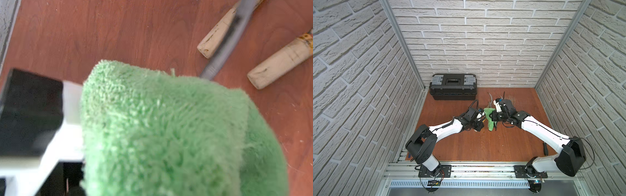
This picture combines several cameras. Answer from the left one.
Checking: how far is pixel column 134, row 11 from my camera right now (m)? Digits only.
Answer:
0.320
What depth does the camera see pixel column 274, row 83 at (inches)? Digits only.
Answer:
8.7
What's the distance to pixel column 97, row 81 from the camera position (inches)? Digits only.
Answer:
2.6
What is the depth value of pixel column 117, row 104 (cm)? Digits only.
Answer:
5.8
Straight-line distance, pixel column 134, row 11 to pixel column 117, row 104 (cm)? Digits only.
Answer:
30.2
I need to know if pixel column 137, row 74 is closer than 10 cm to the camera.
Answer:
yes
